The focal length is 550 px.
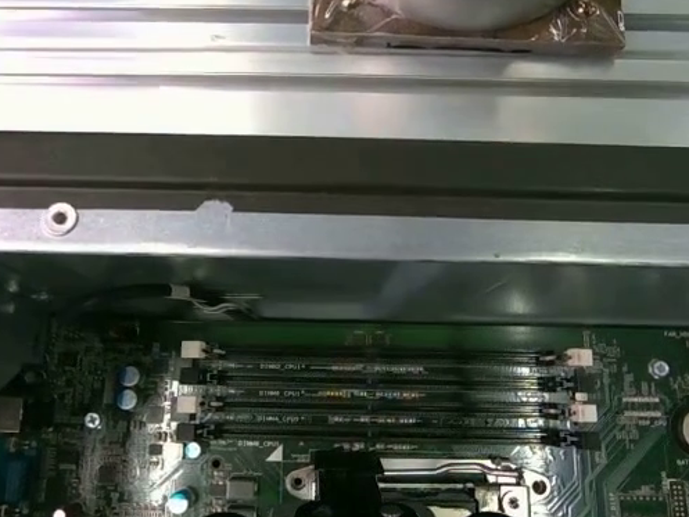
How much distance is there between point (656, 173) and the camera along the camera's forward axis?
0.085m

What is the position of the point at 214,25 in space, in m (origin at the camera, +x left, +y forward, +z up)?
(0.068, 0.281, 0.121)

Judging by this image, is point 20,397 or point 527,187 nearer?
point 527,187

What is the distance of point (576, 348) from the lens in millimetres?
232

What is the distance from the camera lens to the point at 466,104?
0.915ft

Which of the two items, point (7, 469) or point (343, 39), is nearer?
point (7, 469)

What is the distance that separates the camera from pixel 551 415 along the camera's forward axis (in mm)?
222

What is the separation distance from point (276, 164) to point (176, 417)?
0.530 ft

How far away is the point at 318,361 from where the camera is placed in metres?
0.225

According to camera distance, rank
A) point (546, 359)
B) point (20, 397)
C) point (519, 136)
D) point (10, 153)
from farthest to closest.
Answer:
point (519, 136) > point (546, 359) > point (20, 397) > point (10, 153)

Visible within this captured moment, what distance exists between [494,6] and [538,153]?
0.218m

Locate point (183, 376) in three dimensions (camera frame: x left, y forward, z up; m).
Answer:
(0.061, 0.204, -0.045)

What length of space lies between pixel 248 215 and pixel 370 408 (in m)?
0.157

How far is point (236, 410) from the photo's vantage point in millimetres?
218

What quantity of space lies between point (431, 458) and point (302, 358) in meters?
0.065

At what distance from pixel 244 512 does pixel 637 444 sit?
159mm

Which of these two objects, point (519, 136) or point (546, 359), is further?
point (519, 136)

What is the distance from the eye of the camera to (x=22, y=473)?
20.4 cm

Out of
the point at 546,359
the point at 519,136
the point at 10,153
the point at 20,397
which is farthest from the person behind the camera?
the point at 519,136

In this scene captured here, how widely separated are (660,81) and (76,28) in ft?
0.981

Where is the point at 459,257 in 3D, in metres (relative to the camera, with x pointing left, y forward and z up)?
(-0.017, 0.083, 0.000)

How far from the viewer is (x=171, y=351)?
0.734 feet

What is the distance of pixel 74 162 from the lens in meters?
0.081
